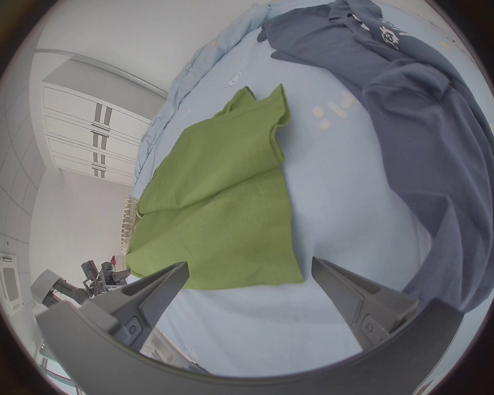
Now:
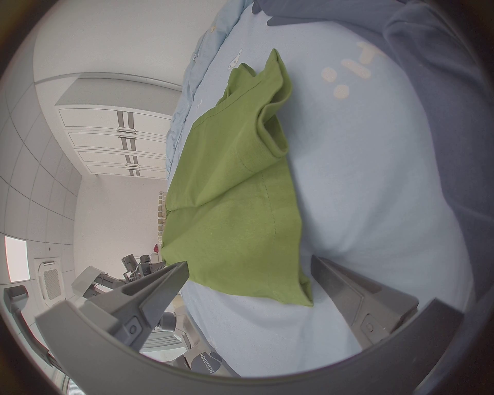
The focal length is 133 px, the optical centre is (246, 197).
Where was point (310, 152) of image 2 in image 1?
[300, 163]
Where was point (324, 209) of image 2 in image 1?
[311, 201]
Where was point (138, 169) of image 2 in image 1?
[104, 170]
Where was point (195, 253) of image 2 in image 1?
[180, 254]
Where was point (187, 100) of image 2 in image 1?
[172, 107]
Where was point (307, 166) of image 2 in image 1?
[298, 172]
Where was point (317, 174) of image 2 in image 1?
[305, 178]
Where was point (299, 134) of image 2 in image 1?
[292, 150]
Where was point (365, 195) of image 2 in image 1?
[339, 190]
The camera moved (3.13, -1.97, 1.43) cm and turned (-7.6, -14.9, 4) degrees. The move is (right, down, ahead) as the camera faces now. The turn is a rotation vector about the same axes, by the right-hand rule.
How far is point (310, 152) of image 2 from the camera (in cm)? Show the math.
Same point in image 1: (300, 163)
Lens distortion: too large to triangulate
Depth: about 7.5 cm
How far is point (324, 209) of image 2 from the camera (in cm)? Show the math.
Same point in image 1: (311, 201)
Lens distortion: too large to triangulate
Depth: about 6.7 cm
